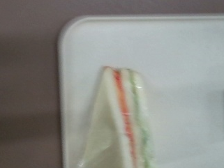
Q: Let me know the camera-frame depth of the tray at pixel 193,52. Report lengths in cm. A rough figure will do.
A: 36 centimetres
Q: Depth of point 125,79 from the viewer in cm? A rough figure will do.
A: 34 centimetres
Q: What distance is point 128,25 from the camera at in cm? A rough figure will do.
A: 33 centimetres
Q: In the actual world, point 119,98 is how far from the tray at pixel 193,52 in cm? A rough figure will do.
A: 11 centimetres
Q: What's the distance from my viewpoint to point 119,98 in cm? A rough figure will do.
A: 35 centimetres
